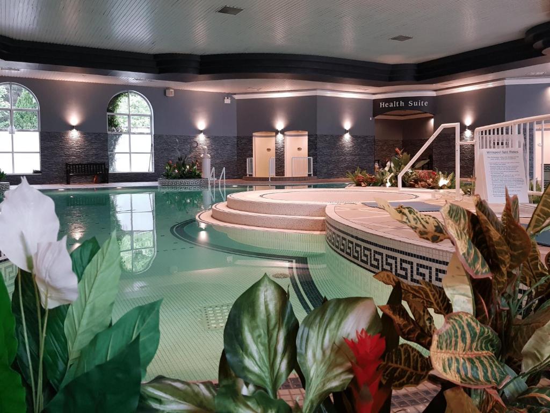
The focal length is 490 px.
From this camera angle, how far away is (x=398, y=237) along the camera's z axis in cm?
368

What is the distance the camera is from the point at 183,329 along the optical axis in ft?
8.70

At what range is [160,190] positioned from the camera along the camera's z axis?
47.7 feet

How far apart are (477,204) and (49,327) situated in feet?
1.54

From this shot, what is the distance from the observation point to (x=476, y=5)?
1019 cm

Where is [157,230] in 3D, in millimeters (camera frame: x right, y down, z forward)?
(-1523, 310, 6379)

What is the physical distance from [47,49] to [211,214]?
7673mm

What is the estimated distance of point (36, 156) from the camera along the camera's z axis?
56.9 feet

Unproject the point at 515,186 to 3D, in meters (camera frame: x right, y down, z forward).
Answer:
(2.48, -0.21, 5.05)

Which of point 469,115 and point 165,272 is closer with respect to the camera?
point 165,272

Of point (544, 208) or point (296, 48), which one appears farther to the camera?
point (296, 48)

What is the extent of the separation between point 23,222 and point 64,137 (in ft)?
61.0

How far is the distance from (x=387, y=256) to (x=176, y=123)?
16.3 meters

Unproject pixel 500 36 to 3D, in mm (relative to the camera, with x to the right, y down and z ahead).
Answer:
(5767, -4337, 12578)

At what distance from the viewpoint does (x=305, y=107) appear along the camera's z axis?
752 inches

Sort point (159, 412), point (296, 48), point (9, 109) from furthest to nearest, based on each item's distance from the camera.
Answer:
point (9, 109)
point (296, 48)
point (159, 412)

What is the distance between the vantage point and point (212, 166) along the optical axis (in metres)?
19.9

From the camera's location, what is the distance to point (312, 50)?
45.4 ft

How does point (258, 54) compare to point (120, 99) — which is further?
point (120, 99)

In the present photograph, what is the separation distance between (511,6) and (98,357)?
38.8 ft

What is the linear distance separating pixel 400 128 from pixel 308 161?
8.63 m

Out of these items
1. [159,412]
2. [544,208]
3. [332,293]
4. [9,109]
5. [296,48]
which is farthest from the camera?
[9,109]

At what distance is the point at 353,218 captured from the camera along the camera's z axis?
495 cm
